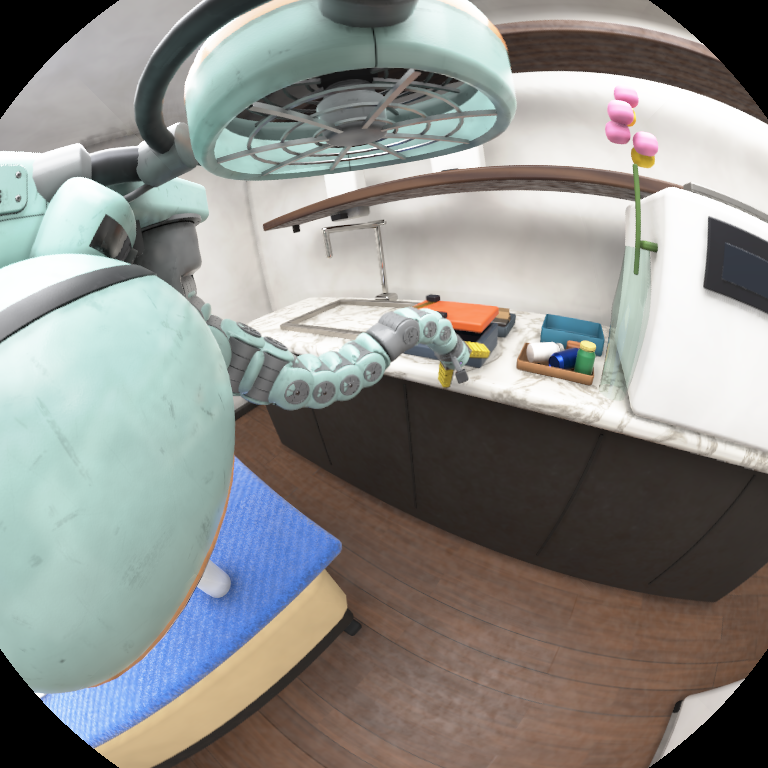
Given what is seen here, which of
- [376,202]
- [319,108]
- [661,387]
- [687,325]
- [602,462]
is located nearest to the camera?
[319,108]

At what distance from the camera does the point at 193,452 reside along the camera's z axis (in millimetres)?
93

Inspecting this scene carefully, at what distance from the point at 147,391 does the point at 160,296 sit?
0.06 meters

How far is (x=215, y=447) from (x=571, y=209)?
1348mm

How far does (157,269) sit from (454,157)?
1073mm

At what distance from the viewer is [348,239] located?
1.59m

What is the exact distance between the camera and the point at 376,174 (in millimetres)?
1249

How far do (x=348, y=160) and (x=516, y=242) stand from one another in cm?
112.6

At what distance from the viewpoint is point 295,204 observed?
1.68m

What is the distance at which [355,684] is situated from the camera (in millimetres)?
628

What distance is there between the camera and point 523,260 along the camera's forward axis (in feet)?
3.54

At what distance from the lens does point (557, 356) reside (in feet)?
2.08

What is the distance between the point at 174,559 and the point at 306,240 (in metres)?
2.10

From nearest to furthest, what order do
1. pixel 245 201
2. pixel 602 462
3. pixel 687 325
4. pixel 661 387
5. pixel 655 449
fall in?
pixel 687 325
pixel 661 387
pixel 655 449
pixel 602 462
pixel 245 201

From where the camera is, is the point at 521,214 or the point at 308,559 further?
the point at 521,214

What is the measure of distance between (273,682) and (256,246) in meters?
2.84

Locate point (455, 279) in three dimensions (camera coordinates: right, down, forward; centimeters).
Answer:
(36.4, -53.2, 133.4)

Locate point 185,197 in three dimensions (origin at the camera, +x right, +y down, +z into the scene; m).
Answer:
(-0.234, -0.220, 0.220)

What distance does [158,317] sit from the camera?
0.09 metres

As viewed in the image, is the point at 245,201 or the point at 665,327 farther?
the point at 245,201

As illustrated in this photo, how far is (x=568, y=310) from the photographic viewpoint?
41.61 inches

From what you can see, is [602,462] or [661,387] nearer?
[661,387]

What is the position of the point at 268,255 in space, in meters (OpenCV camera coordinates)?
(-1.003, -1.115, 2.126)
